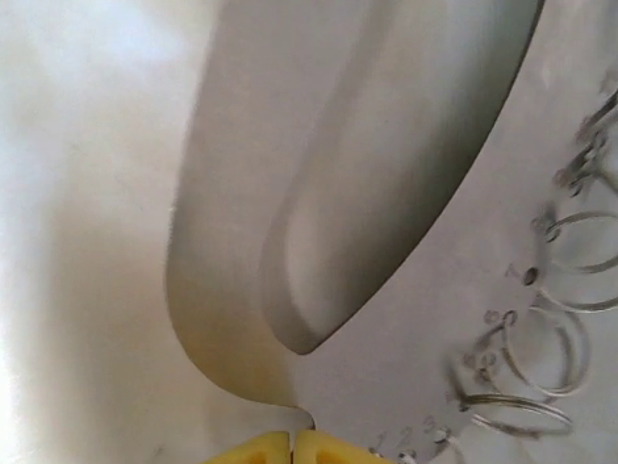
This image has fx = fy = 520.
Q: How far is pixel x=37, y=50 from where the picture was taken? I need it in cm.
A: 7.3
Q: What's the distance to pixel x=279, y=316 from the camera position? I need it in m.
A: 0.095
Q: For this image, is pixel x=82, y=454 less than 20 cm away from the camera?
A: Yes.
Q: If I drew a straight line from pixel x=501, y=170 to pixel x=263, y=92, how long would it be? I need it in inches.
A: 2.0
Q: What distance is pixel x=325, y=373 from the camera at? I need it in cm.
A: 10.1
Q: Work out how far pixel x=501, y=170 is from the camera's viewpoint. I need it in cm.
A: 10.3
